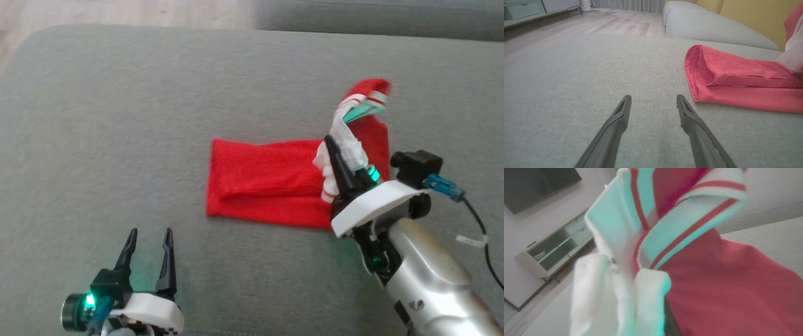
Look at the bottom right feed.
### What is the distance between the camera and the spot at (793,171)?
The spot at (793,171) sits 1.4 ft from the camera.

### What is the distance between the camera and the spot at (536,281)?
The spot at (536,281) sits 6.0 ft from the camera.

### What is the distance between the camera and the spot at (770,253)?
The spot at (770,253) sits 0.7 ft from the camera.

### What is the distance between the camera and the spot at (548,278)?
The spot at (548,278) sits 6.3 ft from the camera.

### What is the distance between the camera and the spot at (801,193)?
The spot at (801,193) sits 1.2 ft from the camera.

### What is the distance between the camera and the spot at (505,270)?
The spot at (505,270) sits 5.3 ft from the camera.

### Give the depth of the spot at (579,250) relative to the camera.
From where the picture was taken, the spot at (579,250) is about 6.8 ft away.

